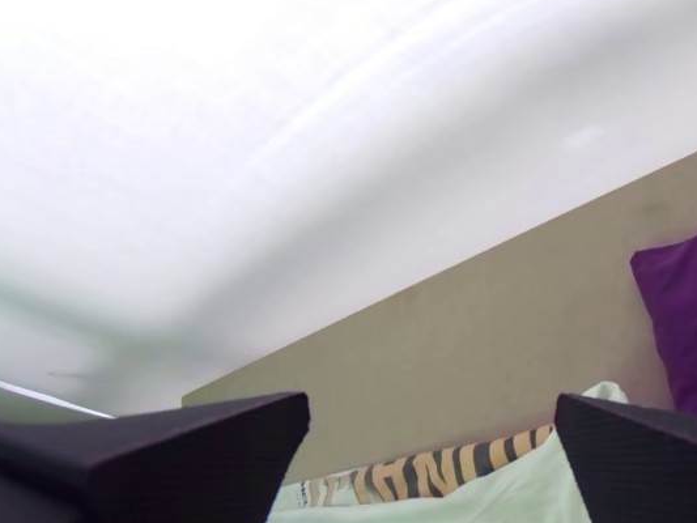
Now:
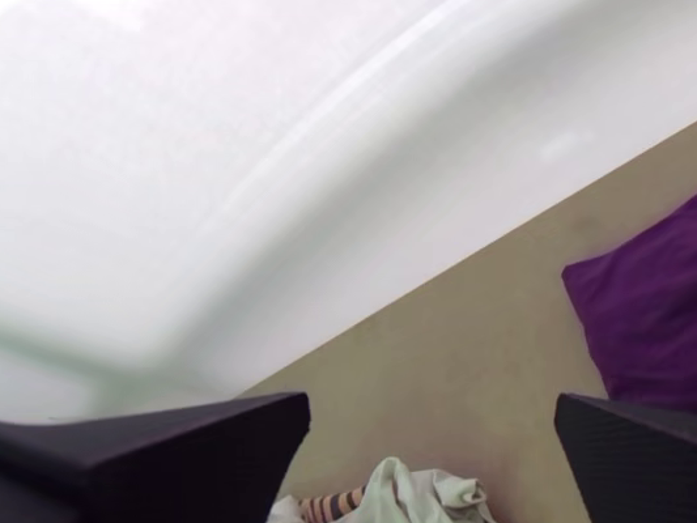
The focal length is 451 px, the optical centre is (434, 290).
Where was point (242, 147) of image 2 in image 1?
[291, 89]
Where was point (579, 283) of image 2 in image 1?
[650, 271]
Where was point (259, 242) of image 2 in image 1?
[296, 198]
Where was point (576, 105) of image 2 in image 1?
[649, 85]
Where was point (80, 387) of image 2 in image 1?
[85, 347]
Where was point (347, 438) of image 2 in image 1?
[373, 418]
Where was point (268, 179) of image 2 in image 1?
[316, 129]
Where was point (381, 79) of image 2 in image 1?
[454, 29]
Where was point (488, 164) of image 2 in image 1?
[552, 137]
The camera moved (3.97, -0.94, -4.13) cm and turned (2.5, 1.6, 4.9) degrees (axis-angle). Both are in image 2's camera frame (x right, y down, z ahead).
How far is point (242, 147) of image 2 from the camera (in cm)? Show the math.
In image 1: (291, 89)
Lens distortion: too large to triangulate
Estimated depth ≈ 40.9 cm
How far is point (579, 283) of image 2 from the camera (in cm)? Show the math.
In image 1: (650, 271)
Lens distortion: too large to triangulate
Estimated depth ≈ 40.0 cm
